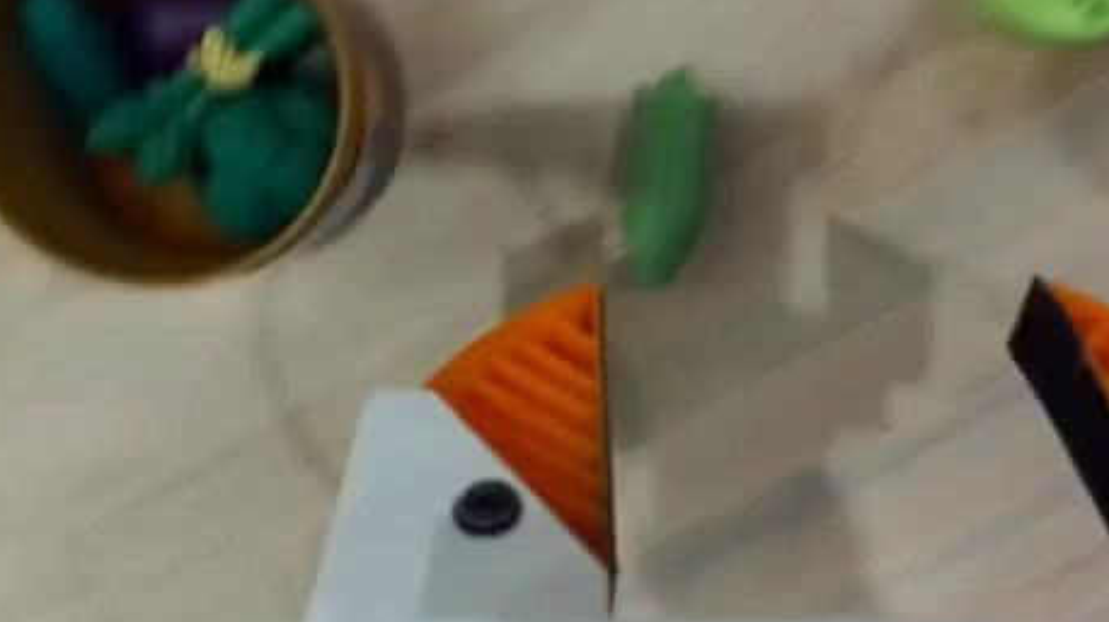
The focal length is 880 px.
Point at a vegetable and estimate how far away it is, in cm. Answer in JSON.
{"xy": [664, 173], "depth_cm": 36.0}
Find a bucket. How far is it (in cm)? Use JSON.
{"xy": [151, 83], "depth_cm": 35.9}
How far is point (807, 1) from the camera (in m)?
0.390
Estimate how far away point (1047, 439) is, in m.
0.396
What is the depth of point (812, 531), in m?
0.402
